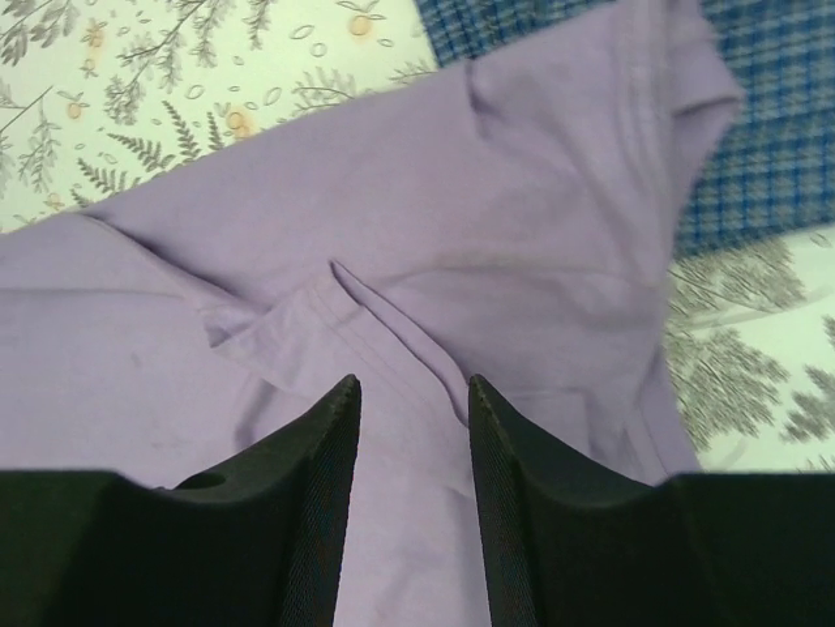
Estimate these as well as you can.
**Question:** Is the lavender cloth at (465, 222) left or right of the gripper, and by how much?
**Answer:** right 1.9 centimeters

**Question:** What's the approach-axis offset to the lavender cloth from the fingertips?
Options: 7.3 centimeters | 13.7 centimeters
**Answer:** 7.3 centimeters

